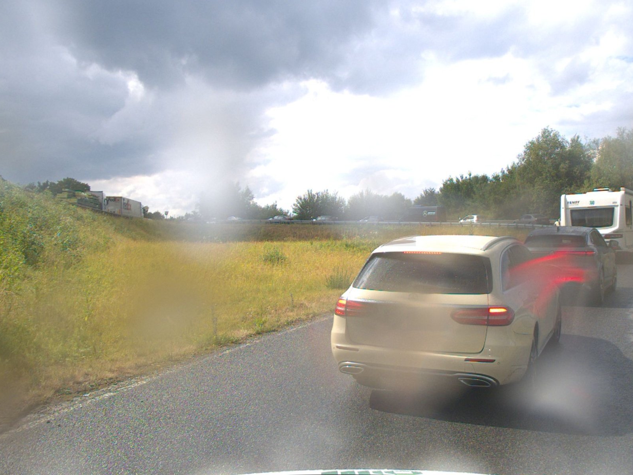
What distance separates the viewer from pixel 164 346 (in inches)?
333

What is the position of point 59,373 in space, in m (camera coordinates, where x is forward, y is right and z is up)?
(7.09, -2.80, -1.42)

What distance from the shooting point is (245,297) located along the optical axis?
596 inches

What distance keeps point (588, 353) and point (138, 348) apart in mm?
6126

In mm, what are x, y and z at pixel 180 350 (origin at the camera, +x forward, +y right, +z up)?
(8132, -1714, -1360)

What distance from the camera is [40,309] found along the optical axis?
10760 mm

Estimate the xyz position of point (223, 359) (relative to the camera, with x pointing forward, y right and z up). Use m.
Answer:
(7.89, -1.14, -1.42)

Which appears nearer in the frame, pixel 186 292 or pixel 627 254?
pixel 186 292

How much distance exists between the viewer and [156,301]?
1407 cm

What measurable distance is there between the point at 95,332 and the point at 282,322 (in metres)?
2.97

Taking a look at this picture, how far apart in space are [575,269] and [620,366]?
18.2ft

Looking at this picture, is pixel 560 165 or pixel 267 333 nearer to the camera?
pixel 267 333

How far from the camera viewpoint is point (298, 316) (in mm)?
11545

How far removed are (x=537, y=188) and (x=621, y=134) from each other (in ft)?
35.7

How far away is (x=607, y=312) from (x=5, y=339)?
32.3 feet

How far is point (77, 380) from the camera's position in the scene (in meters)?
6.80

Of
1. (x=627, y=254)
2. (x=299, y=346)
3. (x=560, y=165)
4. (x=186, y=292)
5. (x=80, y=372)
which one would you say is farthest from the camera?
(x=560, y=165)

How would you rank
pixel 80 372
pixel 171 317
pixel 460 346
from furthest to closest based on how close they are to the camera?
pixel 171 317 → pixel 80 372 → pixel 460 346

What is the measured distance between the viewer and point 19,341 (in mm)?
8512

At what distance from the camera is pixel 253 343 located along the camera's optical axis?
8.85m

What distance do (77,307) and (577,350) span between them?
353 inches

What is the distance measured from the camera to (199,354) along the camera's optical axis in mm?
8145

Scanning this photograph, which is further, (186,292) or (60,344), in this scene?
(186,292)
